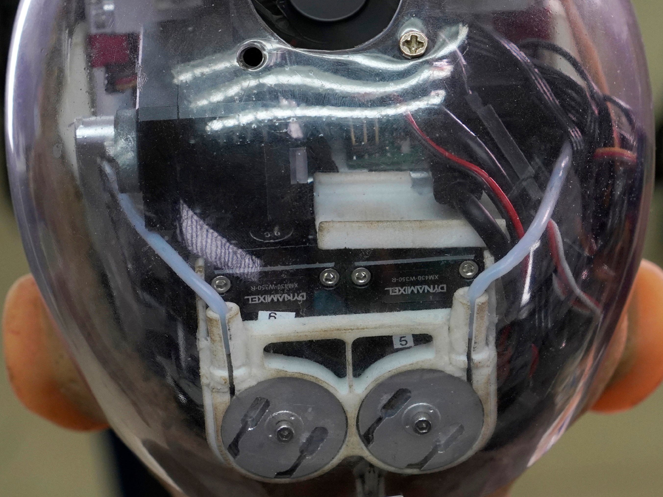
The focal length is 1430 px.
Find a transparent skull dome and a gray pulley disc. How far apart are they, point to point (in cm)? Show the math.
Transparent skull dome: at (330, 160), depth ~ 29.3 cm
Gray pulley disc: at (283, 428), depth ~ 29.7 cm
Gap in the image plane ~ 5.6 cm
Depth gap = 29.7 - 29.3 = 0.4 cm
Distance = sqrt(gap in the image plane**2 + depth gap**2) = sqrt(5.6**2 + 0.4**2) = 5.6 cm
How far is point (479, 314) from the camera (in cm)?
29.7
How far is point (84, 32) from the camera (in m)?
0.310
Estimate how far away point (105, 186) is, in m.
0.301
